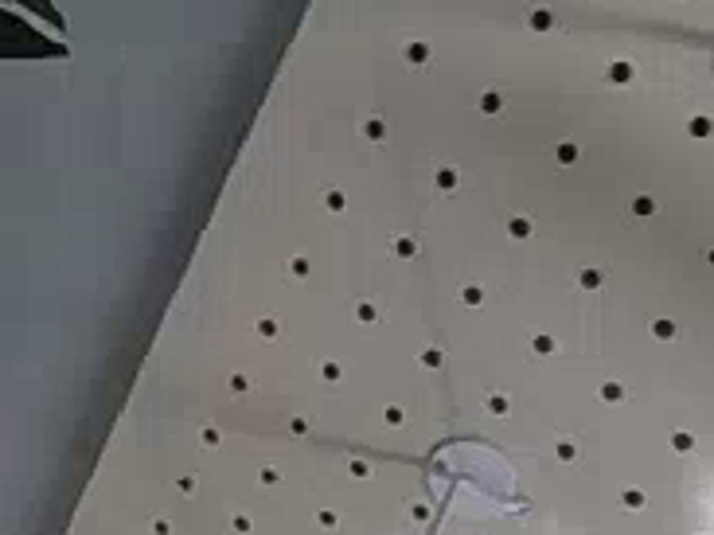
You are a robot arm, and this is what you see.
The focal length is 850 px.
Looking at point <208, 212> and point <516, 201>, what sits nearer the lens is point <516, 201>.
Comparing how far point <189, 44> and point <692, 533> are from the camera, the farther is point <189, 44>.
The camera sees point <403, 501> at a depth of 32.4 cm.
The 3D distance between point <208, 212> and point <692, 533> comes to 22.6 cm.
The direct distance between point <290, 134> and point <516, 201> works out to 8.3 cm.
Relative to the camera, point <520, 482> sits at a depth of 30.2 cm.
